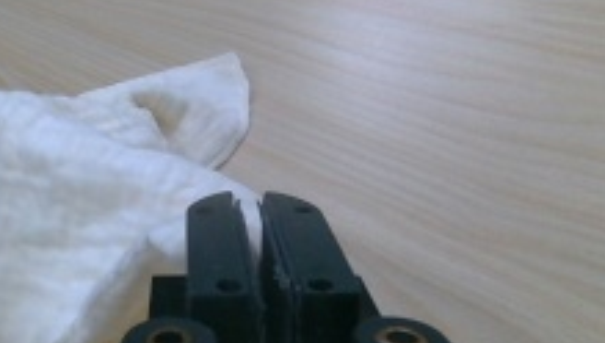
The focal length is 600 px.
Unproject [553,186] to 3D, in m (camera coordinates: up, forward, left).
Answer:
(-0.006, 0.229, -0.087)

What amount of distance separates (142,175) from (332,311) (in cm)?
9.8

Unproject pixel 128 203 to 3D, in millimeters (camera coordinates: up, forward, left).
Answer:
(-9, 161, 48)

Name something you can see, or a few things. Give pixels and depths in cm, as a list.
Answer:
- cloth [40,219]: 16.5 cm

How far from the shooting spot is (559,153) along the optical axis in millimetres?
241

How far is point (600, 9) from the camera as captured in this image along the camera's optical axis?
0.995 feet

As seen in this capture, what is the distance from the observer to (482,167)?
24.1 cm

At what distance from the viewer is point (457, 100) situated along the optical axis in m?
0.271

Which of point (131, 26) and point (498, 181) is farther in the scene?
point (131, 26)

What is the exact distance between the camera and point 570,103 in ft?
0.853

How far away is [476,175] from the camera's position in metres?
0.238

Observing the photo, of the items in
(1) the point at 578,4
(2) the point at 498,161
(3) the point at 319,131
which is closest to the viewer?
(2) the point at 498,161

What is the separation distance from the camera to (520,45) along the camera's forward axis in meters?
0.292

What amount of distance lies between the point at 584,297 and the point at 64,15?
348mm

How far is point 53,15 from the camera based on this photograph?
1.307 feet

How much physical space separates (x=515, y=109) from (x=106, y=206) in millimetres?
174

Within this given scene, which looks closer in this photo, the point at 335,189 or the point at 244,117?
the point at 335,189

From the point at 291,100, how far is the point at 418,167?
0.239 ft
